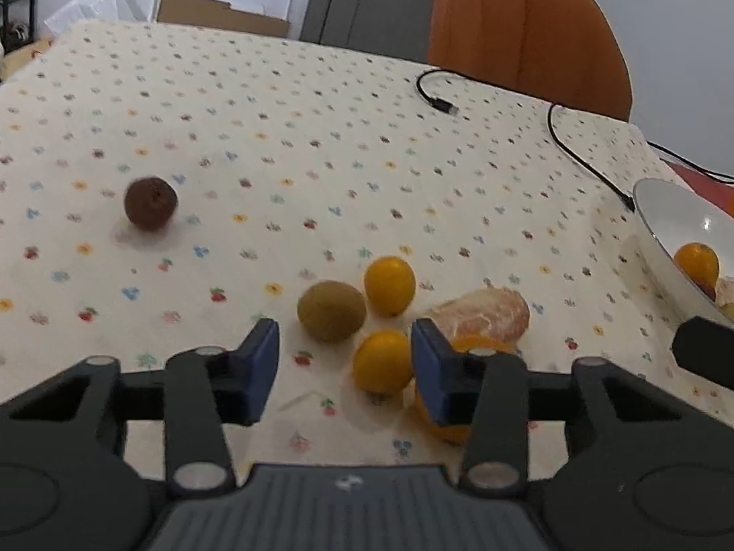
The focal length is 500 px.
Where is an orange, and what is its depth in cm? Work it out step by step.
Position in the image: (388, 277)
Opposite edges: (390, 256), (390, 316)
Apparent size = 316 - 256 = 60 px
True size ≈ 2.7 cm
Distance from the camera = focal length × true size / apparent size = 500 × 2.7 / 60 = 22.5 cm
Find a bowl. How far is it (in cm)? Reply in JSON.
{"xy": [675, 216], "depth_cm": 37.0}
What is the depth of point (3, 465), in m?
0.051
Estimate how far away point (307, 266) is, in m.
0.239
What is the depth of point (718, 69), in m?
0.955
